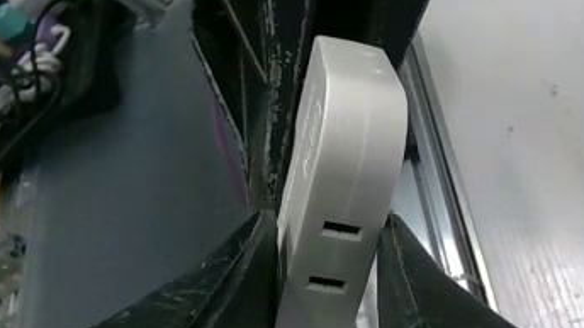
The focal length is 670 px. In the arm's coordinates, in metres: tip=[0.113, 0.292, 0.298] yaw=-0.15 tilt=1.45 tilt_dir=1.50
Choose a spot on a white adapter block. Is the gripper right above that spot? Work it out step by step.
White adapter block: at (353, 111)
Going straight down, the gripper lands at: (325, 225)
Gap right in the picture ≈ 0.022 m
Gap up in the picture ≈ 0.009 m
Picture right, in the arm's axes = (cos(yaw), sin(yaw)) = (cos(-0.15), sin(-0.15)) = (0.989, -0.149)
Picture up, in the arm's axes = (-sin(yaw), cos(yaw)) = (0.149, 0.989)
Move = gap right × picture right + gap up × picture up = 0.022 × (0.989, -0.149) + 0.009 × (0.149, 0.989) = (0.023, 0.006) m
Goal = tip + move = (0.113, 0.292) + (0.023, 0.006) = (0.136, 0.298) m
Distance to move = √(0.023² + 0.006²) = 0.024 m
Lined up (within 0.02 m)? 0.024 ≥ 0.02, so no
